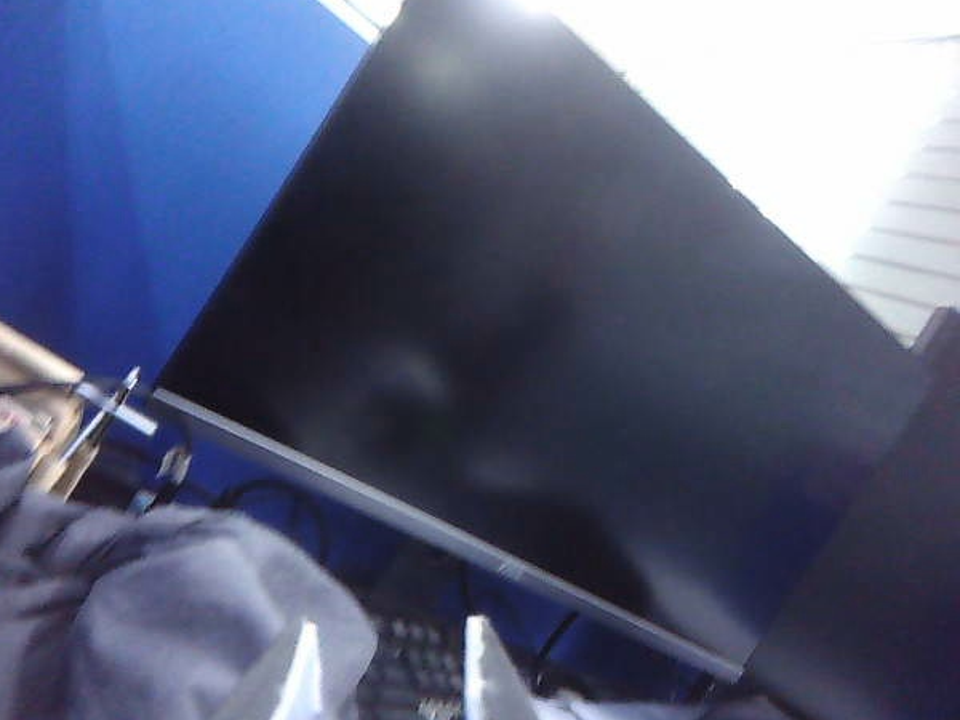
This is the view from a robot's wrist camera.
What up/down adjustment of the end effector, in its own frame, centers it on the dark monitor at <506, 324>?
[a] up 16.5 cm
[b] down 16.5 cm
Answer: b
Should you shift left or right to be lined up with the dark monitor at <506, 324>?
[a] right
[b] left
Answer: a
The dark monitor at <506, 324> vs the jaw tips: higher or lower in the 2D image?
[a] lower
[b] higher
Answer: b
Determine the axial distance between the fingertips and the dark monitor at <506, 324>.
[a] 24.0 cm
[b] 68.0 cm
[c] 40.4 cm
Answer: c
